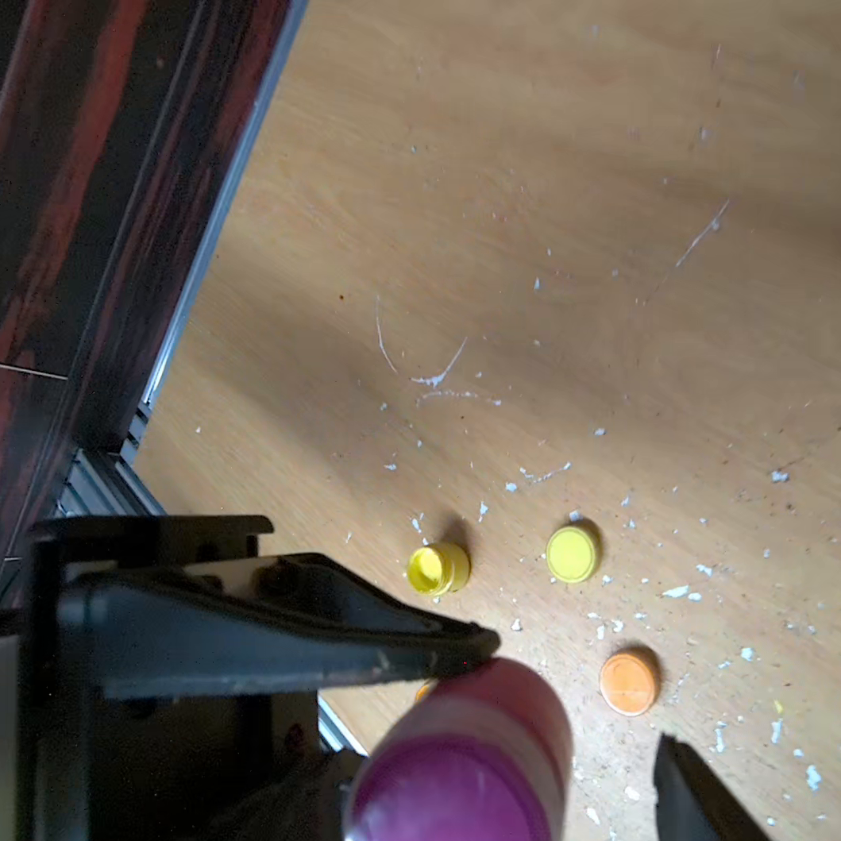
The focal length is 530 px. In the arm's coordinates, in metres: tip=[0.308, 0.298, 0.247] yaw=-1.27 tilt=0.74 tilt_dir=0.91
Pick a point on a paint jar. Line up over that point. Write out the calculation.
Paint jar: pixel (457, 831)
Spot straight below the gripper: (487, 776)
Offset right in the image ~ 0.005 m, after correcting for the viewing angle (in raw pixels, the point is left of the landing spot)
Offset up in the image ~ -0.001 m
Image right, in the arm's axes = (cos(yaw), sin(yaw)) = (cos(-1.27), sin(-1.27)) = (0.296, -0.955)
Image up, in the arm's axes = (-sin(yaw), cos(yaw)) = (0.955, 0.296)
Move = offset right * image right + offset up * image up = 0.005 * (0.296, -0.955) + (-0.001) * (0.955, 0.296) = (0.001, -0.005) m
Target = tip + move = (0.308, 0.298) + (0.001, -0.005) = (0.309, 0.293) m
Distance to move = sqrt(0.001**2 + (-0.005)**2) = 0.005 m
Lined up before the move (within 0.02 m)? 0.005 < 0.02, so yes
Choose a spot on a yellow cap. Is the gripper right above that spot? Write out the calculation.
Yellow cap: pixel (572, 553)
Spot straight below the gripper: (487, 776)
Offset right in the image ~ -0.061 m, after correcting for the viewing angle (in raw pixels, the point is right of the landing spot)
Offset up in the image ~ 0.032 m
Image right, in the arm's axes = (cos(yaw), sin(yaw)) = (cos(-1.27), sin(-1.27)) = (0.296, -0.955)
Image up, in the arm's axes = (-sin(yaw), cos(yaw)) = (0.955, 0.296)
Move = offset right * image right + offset up * image up = -0.061 * (0.296, -0.955) + 0.032 * (0.955, 0.296) = (0.013, 0.068) m
Target = tip + move = (0.308, 0.298) + (0.013, 0.068) = (0.321, 0.366) m
Distance to move = sqrt(0.013**2 + 0.068**2) = 0.069 m
Lined up (within 0.02 m)? 0.069 >= 0.02, so no
